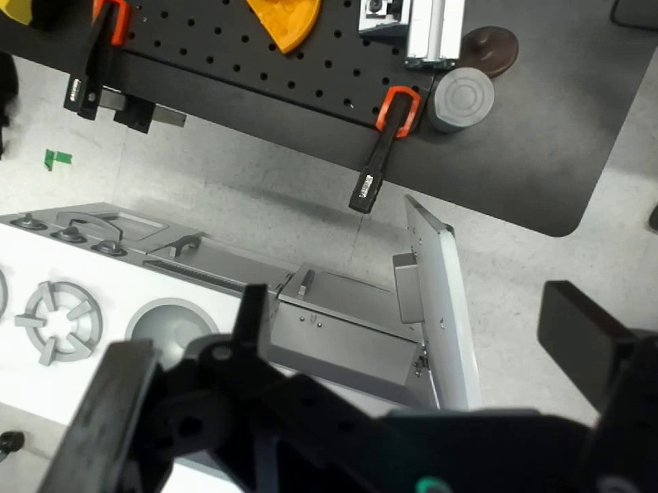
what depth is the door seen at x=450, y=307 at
34.1cm.
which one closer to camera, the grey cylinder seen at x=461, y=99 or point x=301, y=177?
The grey cylinder seen at x=461, y=99.
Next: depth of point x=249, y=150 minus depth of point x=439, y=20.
81.2cm.
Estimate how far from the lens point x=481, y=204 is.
45.1cm.
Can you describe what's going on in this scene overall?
The view looks down on a pale floor between a dark table with tools and parts on it and a white-topped toy-like kitchen unit with a burner and a sink. One of the kitchen unit's doors is standing open. Dark, blurry parts of what looks like the gripper fill much of the bottom of the picture.
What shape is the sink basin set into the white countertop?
Round, like a bowl
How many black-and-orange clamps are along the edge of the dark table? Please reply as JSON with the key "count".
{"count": 2}
